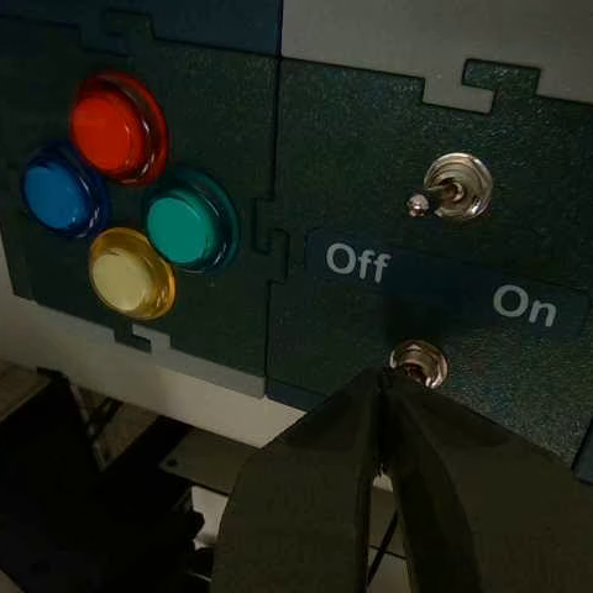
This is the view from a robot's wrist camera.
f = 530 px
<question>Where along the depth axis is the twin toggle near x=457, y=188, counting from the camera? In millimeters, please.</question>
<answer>131 mm</answer>
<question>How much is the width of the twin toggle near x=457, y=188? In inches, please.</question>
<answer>0.7 in</answer>
